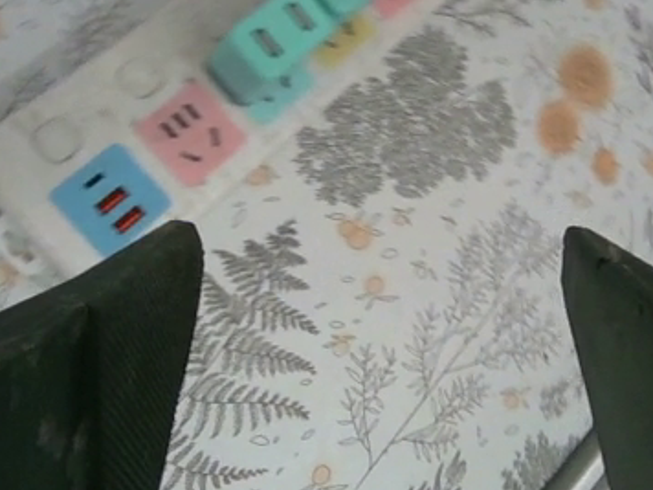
From the fingertips, how far forward (along the gripper axis) is the white strip at column 17, row 166?
=> Roughly 8.6 centimeters.
Relative to my gripper, is the white strip at column 17, row 166 on the left or the right?
=> Left.
